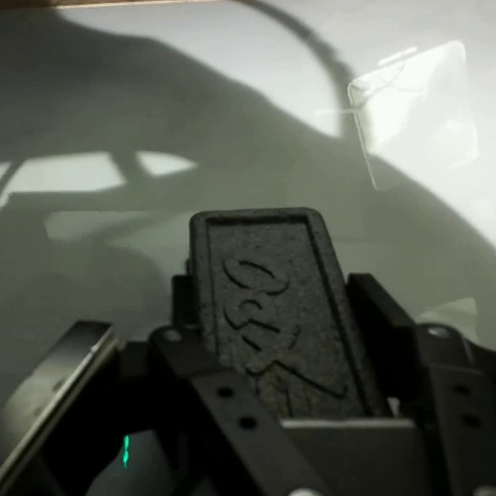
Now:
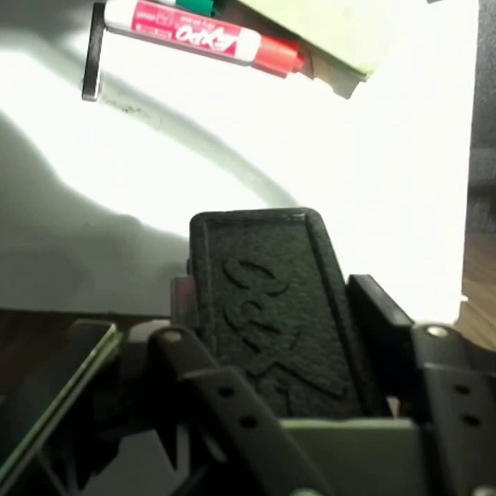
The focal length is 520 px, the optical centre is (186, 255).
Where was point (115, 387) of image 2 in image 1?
on the gripper
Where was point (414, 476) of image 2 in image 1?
on the gripper
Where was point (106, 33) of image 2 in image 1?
out of view
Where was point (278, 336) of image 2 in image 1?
moved
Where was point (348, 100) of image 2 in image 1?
out of view
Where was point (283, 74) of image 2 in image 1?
out of view
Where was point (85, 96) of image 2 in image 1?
out of view
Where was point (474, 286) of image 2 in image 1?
out of view
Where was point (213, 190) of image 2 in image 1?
out of view
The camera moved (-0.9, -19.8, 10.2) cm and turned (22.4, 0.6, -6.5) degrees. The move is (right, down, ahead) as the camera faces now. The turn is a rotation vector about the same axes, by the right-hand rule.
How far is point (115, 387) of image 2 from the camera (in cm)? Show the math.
Same point in image 1: it moves with the camera, so can't triangulate
Estimated depth: about 11.4 cm
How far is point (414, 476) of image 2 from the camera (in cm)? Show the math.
Same point in image 1: it moves with the camera, so can't triangulate
Estimated depth: about 8.3 cm
